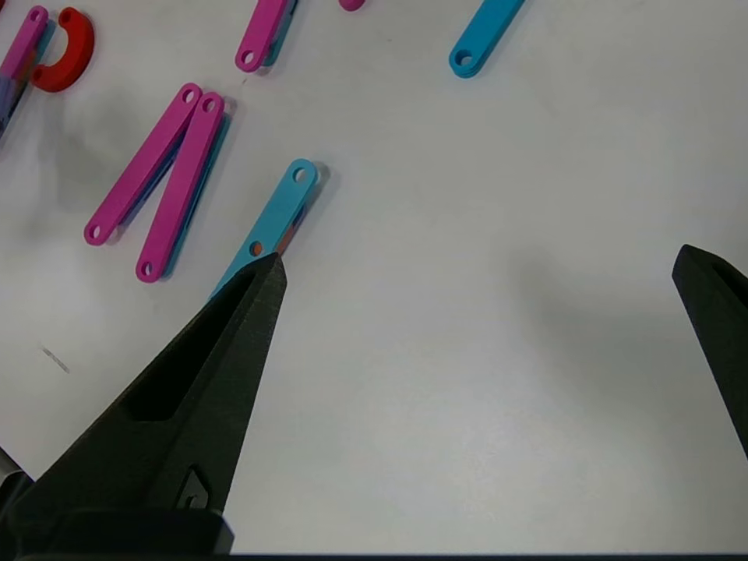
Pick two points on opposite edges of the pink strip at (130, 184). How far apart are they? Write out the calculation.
Actual span ~ 13.1 cm
Edge pixels: (90, 243), (199, 86)
Span in pixels = sqrt((199 - 90)**2 + (243 - 86)**2) = 191 px
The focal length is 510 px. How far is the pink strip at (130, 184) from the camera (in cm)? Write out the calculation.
Distance = focal length * actual span / span in pixels = 510 * 13.1 / 191 = 35.0 cm
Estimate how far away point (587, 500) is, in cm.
23.0
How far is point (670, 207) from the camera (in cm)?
24.0
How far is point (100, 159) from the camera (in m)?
0.366
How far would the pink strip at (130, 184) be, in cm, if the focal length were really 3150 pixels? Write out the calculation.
Distance = focal length * actual span / span in pixels = 3150 * 13.1 / 191 = 216.0 cm
